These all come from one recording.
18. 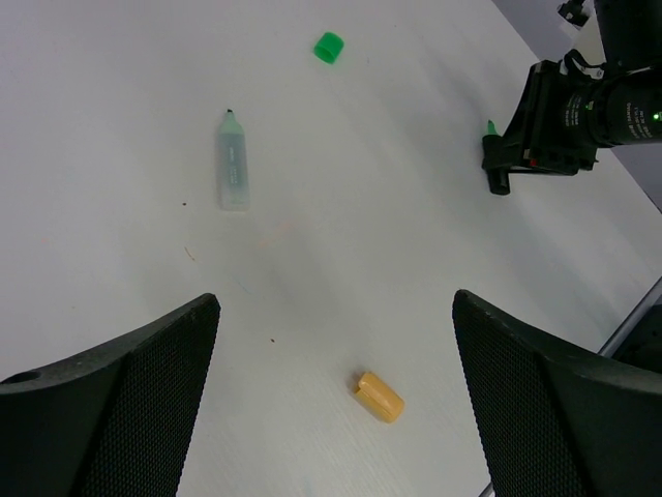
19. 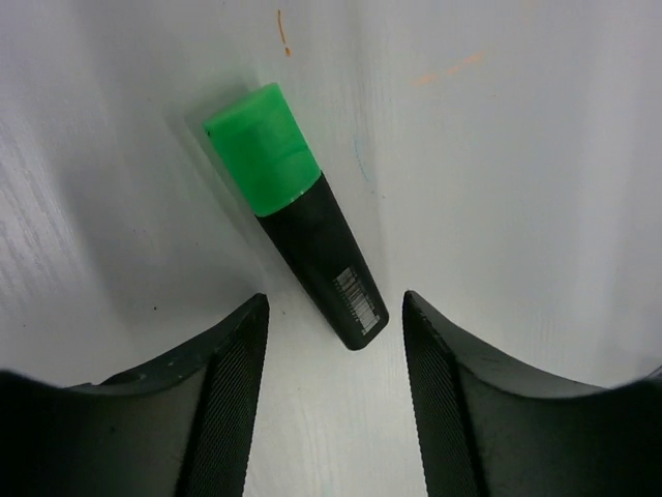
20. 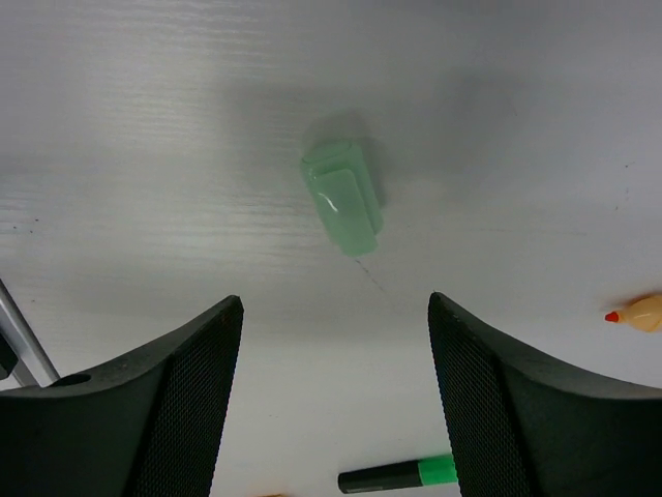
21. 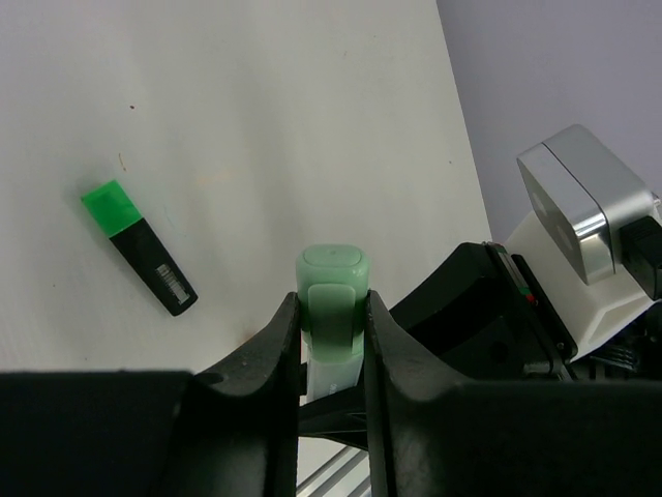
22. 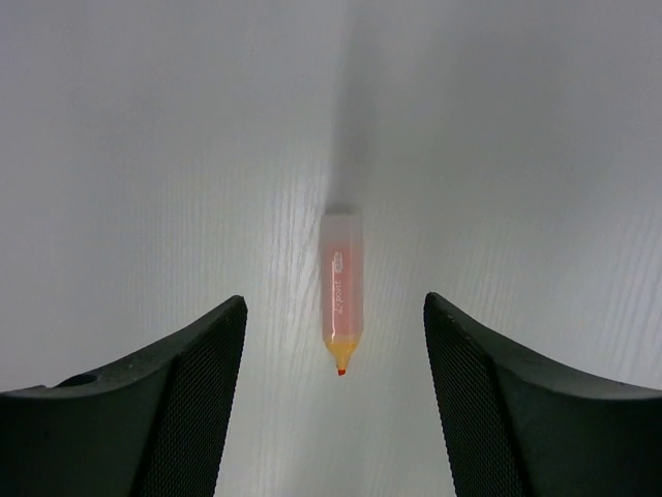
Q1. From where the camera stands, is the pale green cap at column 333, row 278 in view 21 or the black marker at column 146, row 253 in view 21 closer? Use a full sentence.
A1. Out of the pale green cap at column 333, row 278 in view 21 and the black marker at column 146, row 253 in view 21, closest to the camera is the pale green cap.

